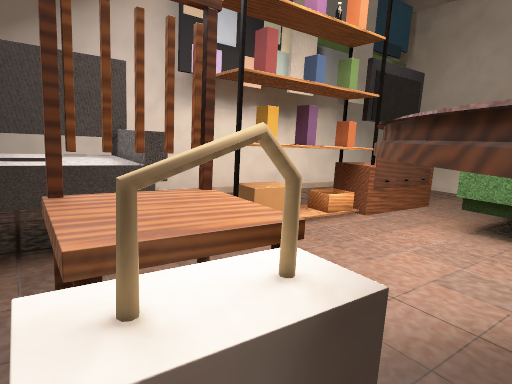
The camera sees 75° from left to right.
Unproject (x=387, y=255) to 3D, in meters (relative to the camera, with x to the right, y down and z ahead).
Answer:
(0.861, 0.416, 2.171)

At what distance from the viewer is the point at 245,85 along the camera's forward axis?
3850mm

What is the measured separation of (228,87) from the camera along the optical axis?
13.290 ft

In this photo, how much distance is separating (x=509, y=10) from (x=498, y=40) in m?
0.39

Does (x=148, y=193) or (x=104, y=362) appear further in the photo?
(x=148, y=193)

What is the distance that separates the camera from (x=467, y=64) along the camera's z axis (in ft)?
16.72

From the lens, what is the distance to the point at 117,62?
235.2cm

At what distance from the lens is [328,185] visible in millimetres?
5349

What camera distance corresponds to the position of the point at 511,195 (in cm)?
256.7

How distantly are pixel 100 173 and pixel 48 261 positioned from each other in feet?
1.78

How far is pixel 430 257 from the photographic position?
7.143 feet

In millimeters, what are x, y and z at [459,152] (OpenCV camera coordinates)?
(204, -40, 333)

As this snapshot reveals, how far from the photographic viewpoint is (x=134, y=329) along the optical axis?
0.33m

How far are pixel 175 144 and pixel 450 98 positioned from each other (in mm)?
4426

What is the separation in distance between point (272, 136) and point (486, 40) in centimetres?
599.8

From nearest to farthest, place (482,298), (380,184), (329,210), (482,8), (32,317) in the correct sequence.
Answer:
(32,317), (482,298), (329,210), (380,184), (482,8)

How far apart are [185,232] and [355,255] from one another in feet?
5.69

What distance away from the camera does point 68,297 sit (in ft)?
1.25

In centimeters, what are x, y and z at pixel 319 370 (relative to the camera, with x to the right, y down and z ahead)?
(7.5, 21.1, 39.2)

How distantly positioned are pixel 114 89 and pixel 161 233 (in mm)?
2111

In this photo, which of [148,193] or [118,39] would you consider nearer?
[148,193]

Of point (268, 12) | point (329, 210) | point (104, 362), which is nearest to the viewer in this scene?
point (104, 362)

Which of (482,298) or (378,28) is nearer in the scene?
(482,298)
